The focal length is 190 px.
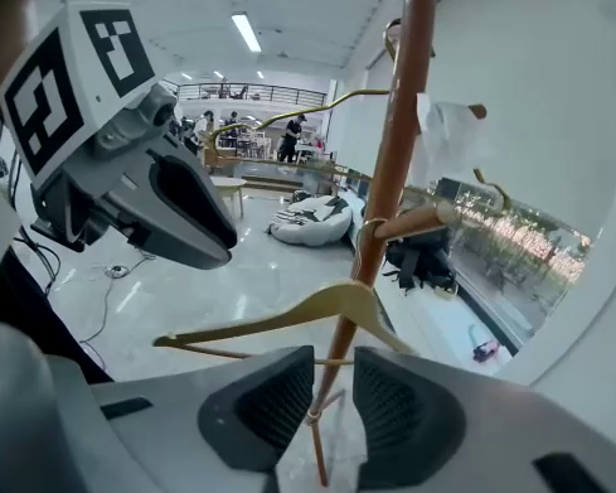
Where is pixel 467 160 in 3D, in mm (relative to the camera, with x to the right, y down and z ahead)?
(141, -80, 127)

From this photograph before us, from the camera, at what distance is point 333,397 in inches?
26.33

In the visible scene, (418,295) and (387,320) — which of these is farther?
(387,320)

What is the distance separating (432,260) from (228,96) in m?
7.098

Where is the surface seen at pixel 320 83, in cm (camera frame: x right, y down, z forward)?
(27.0, -540.6, 524.2)

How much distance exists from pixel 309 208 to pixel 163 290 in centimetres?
176.9

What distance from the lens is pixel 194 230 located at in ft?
0.440

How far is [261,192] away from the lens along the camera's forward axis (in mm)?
3917

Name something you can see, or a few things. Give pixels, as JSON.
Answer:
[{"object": "thin brown rod", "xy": [320, 452]}]

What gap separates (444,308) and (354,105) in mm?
3665

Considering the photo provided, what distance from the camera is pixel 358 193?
9.172 ft

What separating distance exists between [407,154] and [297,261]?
61.33 inches

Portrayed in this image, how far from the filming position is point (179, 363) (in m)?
0.719

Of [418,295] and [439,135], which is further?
[418,295]

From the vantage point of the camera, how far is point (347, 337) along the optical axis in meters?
0.267

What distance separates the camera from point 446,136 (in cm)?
12.4

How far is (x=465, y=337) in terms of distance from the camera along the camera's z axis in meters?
0.564
